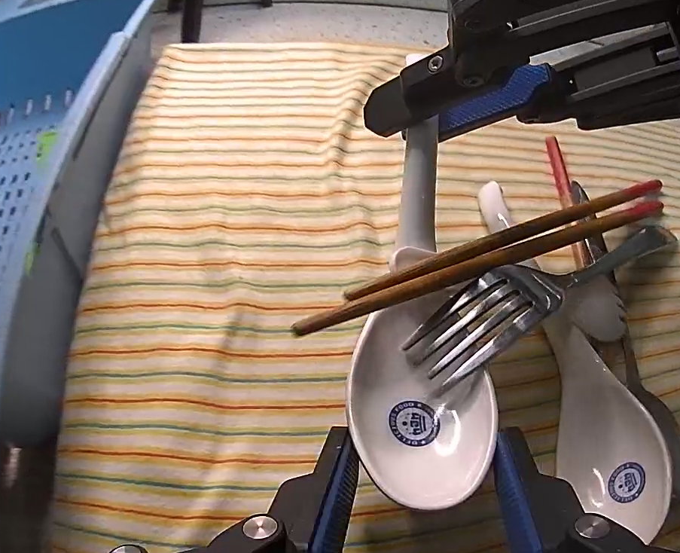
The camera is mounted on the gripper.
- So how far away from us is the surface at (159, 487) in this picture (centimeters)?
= 12.4
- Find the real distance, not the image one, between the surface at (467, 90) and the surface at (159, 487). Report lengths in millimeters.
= 151
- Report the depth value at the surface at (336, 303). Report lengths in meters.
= 0.171
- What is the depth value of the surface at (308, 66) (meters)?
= 0.256
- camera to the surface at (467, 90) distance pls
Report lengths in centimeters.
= 12.8
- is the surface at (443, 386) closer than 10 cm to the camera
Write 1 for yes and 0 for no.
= 0
